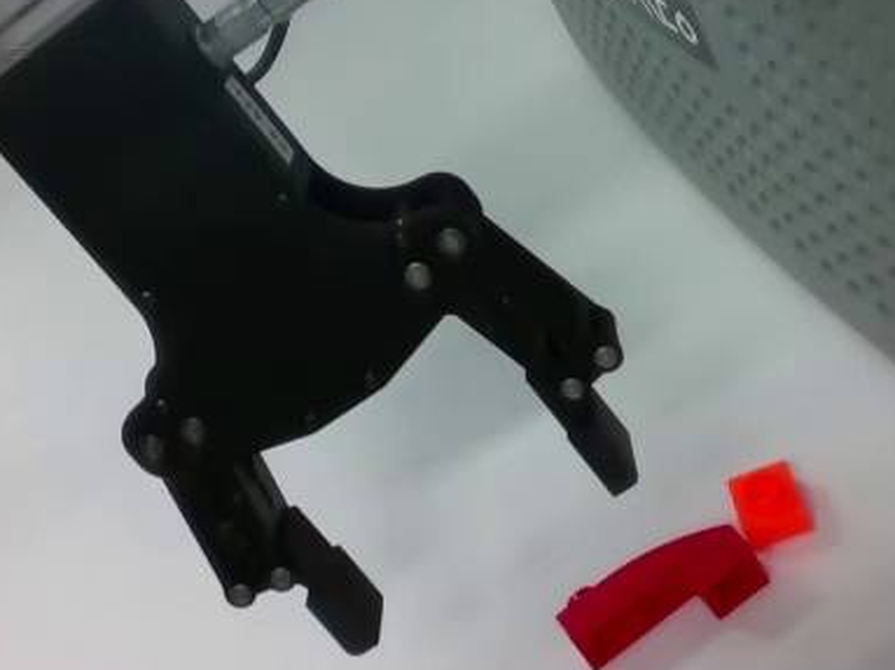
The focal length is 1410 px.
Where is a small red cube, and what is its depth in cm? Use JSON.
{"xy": [769, 503], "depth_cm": 34.1}
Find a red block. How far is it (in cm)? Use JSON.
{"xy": [662, 596], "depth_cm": 33.8}
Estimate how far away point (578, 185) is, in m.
0.458
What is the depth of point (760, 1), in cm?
27.2
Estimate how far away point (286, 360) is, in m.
0.283
